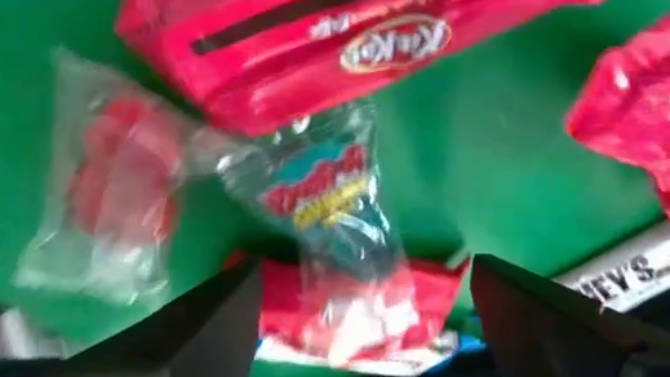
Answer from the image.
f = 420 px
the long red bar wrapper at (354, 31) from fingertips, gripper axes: 7 mm left, 58 mm up, 13 mm back
